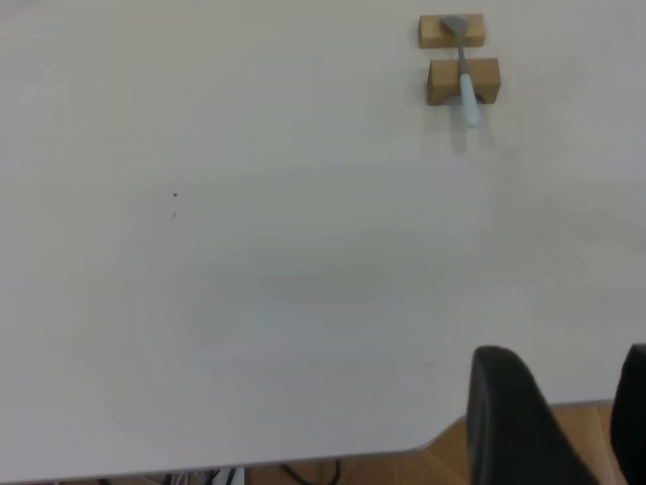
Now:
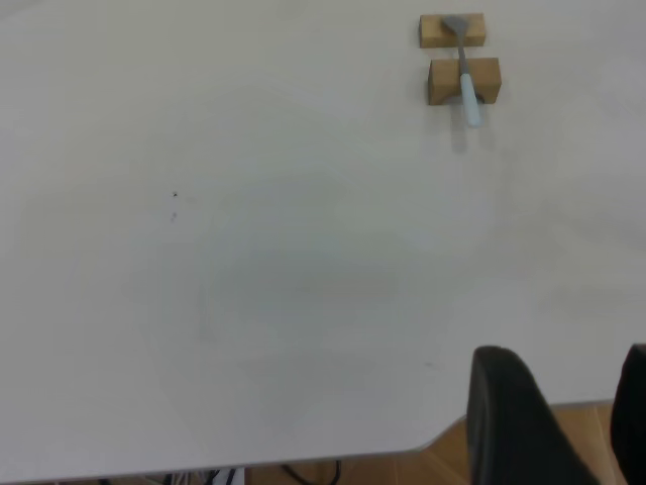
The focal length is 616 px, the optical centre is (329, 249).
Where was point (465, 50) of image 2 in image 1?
[465, 50]
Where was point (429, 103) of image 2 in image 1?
[428, 103]
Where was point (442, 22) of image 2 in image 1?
[442, 23]
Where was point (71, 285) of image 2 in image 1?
[69, 285]
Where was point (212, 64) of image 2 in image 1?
[211, 64]
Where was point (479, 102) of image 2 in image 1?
[479, 102]
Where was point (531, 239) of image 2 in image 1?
[530, 240]
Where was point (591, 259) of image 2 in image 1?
[591, 259]
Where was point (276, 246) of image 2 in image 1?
[274, 246]
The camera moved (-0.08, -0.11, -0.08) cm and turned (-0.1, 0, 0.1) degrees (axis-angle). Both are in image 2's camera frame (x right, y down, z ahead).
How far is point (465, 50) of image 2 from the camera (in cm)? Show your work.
Match in image 1: (465, 50)
Lens distortion: small
With the camera's turn undone = (465, 50) rotated by (0.1, 0, -0.1) degrees = (465, 49)
Disparity in y = 49 - 50 = -1 px, too small to triangulate
Estimated depth ≈ 60.8 cm
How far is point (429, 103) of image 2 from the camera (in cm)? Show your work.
Match in image 1: (428, 103)
Lens distortion: small
With the camera's turn undone = (428, 103) rotated by (0.1, 0, -0.1) degrees = (428, 102)
Disparity in x = 428 - 429 = -1 px, too small to triangulate
Estimated depth ≈ 58.0 cm
